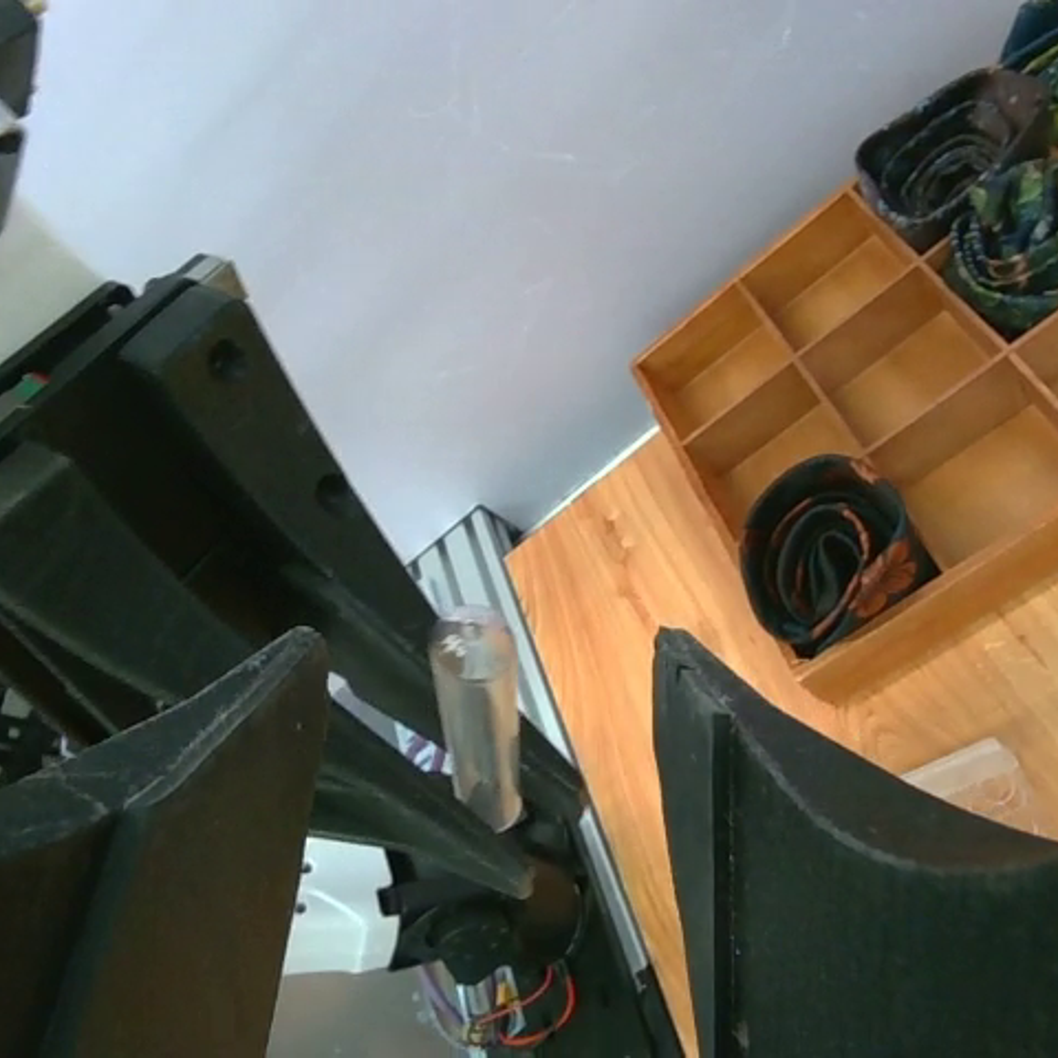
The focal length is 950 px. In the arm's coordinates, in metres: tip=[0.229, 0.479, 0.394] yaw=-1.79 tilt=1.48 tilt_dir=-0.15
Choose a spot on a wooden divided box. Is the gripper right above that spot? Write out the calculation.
Wooden divided box: pixel (1039, 474)
Going straight down, the gripper lands at: (1046, 969)
Gap right in the picture ≈ 0.062 m
Gap up in the picture ≈ 0.222 m
Picture right, in the arm's axes = (cos(yaw), sin(yaw)) = (cos(-1.79), sin(-1.79)) = (-0.217, -0.976)
Picture up, in the arm's axes = (-sin(yaw), cos(yaw)) = (0.976, -0.217)
Move = gap right · picture right + gap up · picture up = 0.062 · (-0.217, -0.976) + 0.222 · (0.976, -0.217) = (0.203, -0.109) m
Goal = tip + move = (0.229, 0.479) + (0.203, -0.109) = (0.432, 0.370) m
Length of the move = √(0.203² + (-0.109)²) = 0.230 m
Lined up (within 0.02 m)? 0.230 ≥ 0.02, so no
